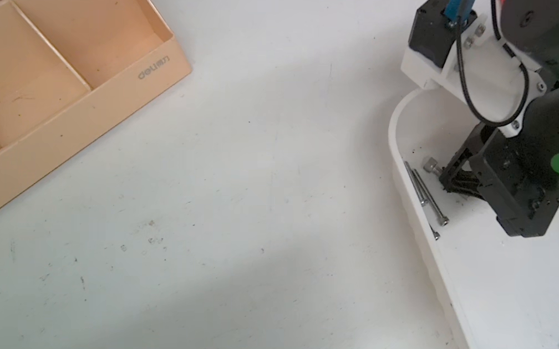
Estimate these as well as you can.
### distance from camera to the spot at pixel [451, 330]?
The z-distance from the camera to the spot at pixel [451, 330] is 25.3 centimeters.

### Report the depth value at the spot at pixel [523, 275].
Seen from the camera, the spot at pixel [523, 275] lies at a depth of 26.9 centimeters.

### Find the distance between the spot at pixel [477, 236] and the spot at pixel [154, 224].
Between the spot at pixel [477, 236] and the spot at pixel [154, 224], the distance is 27.5 centimeters.

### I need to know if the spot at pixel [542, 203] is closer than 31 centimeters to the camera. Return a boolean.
True

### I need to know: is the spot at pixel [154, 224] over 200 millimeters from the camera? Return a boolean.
True

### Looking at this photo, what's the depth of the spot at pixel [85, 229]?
In camera coordinates, the spot at pixel [85, 229] has a depth of 35.6 centimeters.

